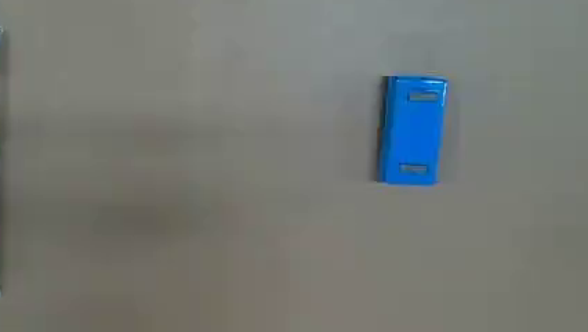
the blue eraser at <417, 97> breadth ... 6 cm
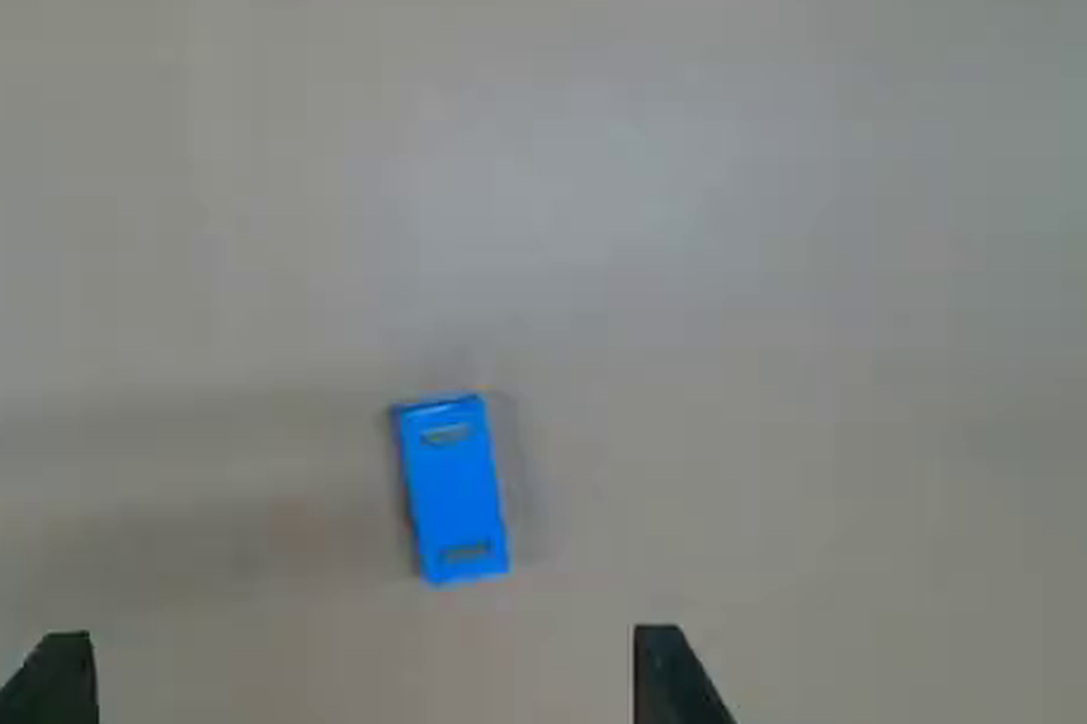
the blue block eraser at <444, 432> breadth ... 6 cm
